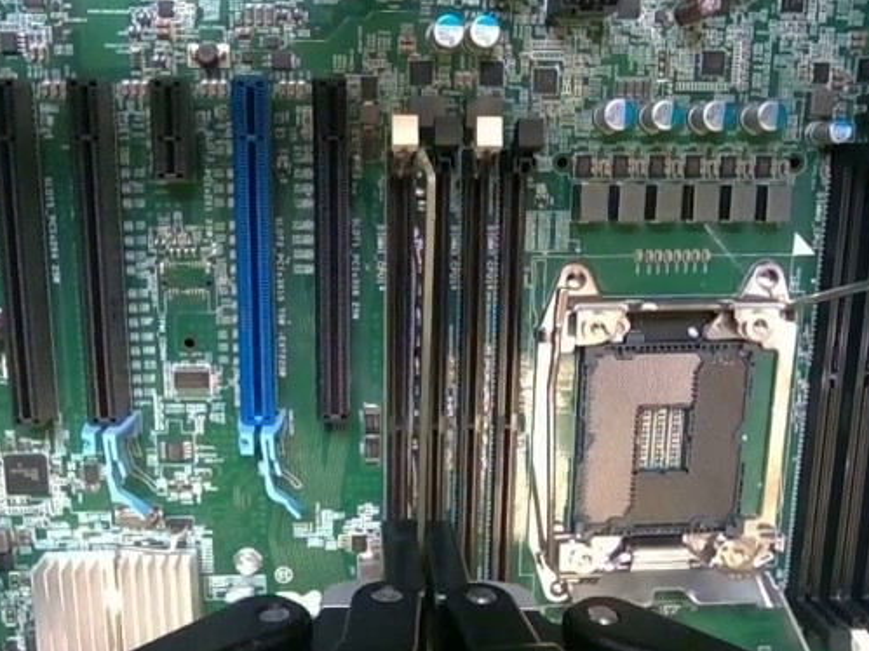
Query: please estimate depth for the ram at <429, 317>
Answer in a sentence.
Result: Relative to the camera, the ram at <429, 317> sits at a depth of 0.188 m.
Query: How wide is the empty CPU socket at <669, 432> from the gripper's point of view? Answer in a sentence.
Result: A gripper closing on the empty CPU socket at <669, 432> needs an opening of about 0.049 m.
Query: What is the distance between the camera and the empty CPU socket at <669, 432>? Answer in a sentence.
Result: The empty CPU socket at <669, 432> has a depth from the camera of 0.199 m.
